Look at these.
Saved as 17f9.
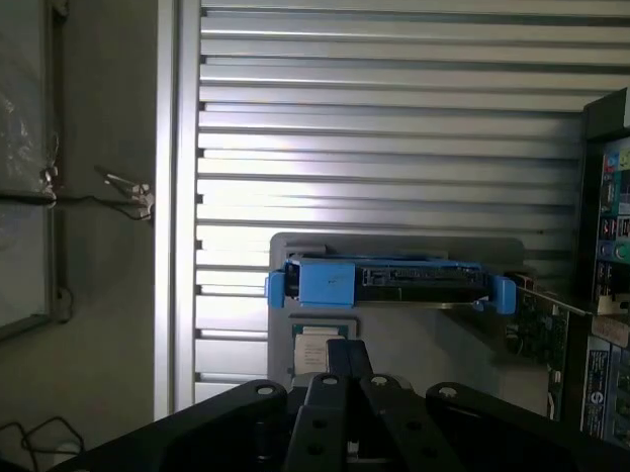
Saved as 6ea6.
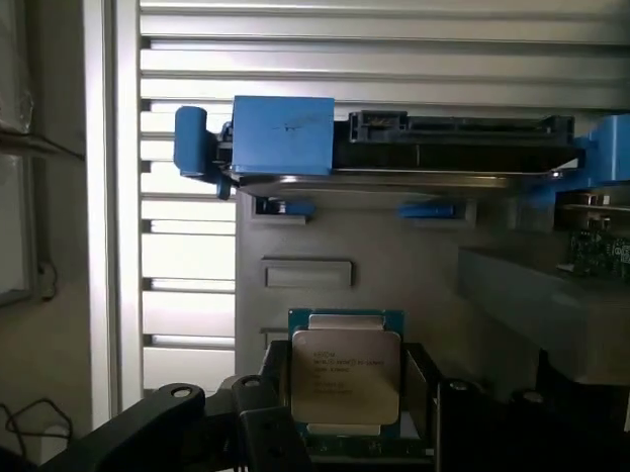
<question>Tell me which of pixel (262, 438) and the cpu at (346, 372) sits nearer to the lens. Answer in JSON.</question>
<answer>{"estimate": "pixel (262, 438)"}</answer>
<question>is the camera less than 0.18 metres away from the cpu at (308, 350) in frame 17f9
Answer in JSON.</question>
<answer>{"estimate": false}</answer>
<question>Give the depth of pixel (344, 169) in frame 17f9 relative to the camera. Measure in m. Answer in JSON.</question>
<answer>{"estimate_m": 0.344}</answer>
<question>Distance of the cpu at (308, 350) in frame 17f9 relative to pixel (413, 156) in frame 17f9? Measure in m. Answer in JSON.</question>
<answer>{"estimate_m": 0.187}</answer>
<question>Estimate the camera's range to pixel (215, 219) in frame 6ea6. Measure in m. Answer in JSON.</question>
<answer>{"estimate_m": 0.266}</answer>
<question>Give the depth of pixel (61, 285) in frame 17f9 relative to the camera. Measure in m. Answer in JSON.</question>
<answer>{"estimate_m": 1.170}</answer>
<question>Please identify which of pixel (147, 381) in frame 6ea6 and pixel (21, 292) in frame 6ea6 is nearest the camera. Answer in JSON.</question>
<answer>{"estimate": "pixel (147, 381) in frame 6ea6"}</answer>
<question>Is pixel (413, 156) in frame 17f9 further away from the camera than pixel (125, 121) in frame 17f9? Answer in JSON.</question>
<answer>{"estimate": false}</answer>
